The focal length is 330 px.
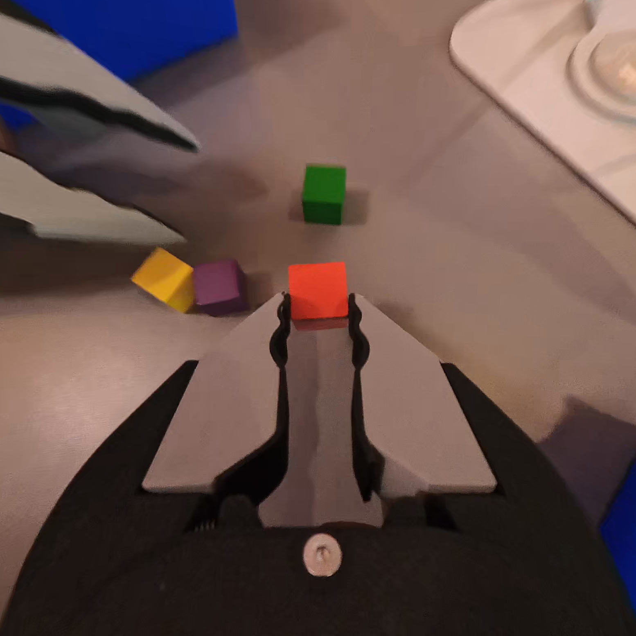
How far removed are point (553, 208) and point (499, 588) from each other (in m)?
0.247

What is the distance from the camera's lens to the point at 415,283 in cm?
21.2

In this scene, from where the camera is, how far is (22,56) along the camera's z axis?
0.142 meters

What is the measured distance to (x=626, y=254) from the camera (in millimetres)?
212

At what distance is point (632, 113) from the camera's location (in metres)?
0.228

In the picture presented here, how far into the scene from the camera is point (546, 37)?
0.254 meters

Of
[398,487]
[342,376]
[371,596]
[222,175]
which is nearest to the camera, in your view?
[371,596]

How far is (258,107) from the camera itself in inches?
9.87

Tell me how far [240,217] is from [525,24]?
263 mm

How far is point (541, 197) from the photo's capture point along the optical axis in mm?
224

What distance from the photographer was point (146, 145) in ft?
0.807

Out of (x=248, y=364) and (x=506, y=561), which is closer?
(x=506, y=561)

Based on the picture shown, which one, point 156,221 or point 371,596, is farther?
point 156,221

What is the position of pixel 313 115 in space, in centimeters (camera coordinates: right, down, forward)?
(-0.4, -14.8, 24.7)

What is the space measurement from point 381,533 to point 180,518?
0.035 meters

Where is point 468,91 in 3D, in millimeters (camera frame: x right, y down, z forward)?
(111, -166, 248)

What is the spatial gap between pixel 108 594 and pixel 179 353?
171 millimetres
